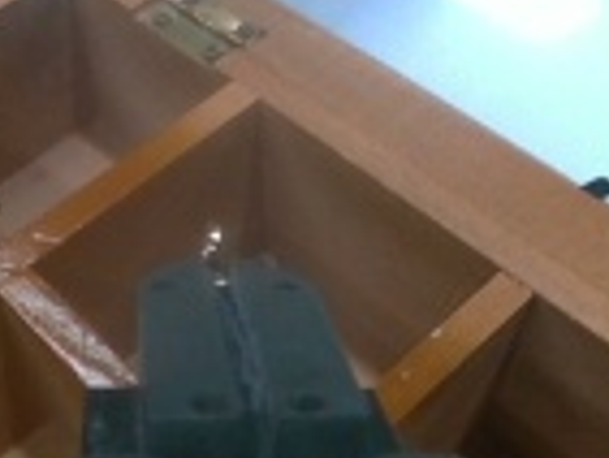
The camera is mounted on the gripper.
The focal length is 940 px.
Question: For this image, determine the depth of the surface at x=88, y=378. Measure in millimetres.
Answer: 146 millimetres

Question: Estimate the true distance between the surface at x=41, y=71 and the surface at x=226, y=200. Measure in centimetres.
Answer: 6.3 centimetres

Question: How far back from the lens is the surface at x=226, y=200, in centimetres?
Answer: 19.4 centimetres

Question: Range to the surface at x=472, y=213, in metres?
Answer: 0.167 metres

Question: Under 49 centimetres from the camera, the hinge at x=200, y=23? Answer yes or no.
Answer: yes

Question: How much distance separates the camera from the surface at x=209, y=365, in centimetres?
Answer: 8.6 centimetres

